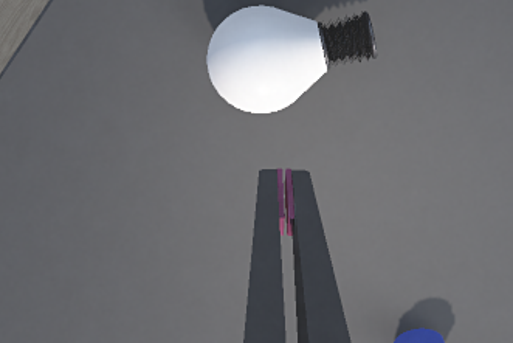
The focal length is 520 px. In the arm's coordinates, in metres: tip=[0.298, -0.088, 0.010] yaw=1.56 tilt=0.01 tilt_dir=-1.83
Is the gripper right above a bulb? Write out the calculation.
Bulb: pixel (279, 55)
Going straight down, the gripper lands at: (277, 34)
Gap right in the image ≈ 0.001 m
Gap up in the image ≈ -0.008 m
Image right, in the arm's axes = (cos(yaw), sin(yaw)) = (cos(1.56), sin(1.56)) = (0.011, 1.000)
Image up, in the arm's axes = (-sin(yaw), cos(yaw)) = (-1.000, 0.011)
Move = gap right * image right + gap up * image up = 0.001 * (0.011, 1.000) + (-0.008) * (-1.000, 0.011) = (0.008, 0.001) m
Target = tip + move = (0.298, -0.088) + (0.008, 0.001) = (0.306, -0.087) m
Length of the move = sqrt(0.008^2 + 0.001^2) = 0.008 m
Lined up (within 0.02 m)? 0.008 < 0.02, so yes
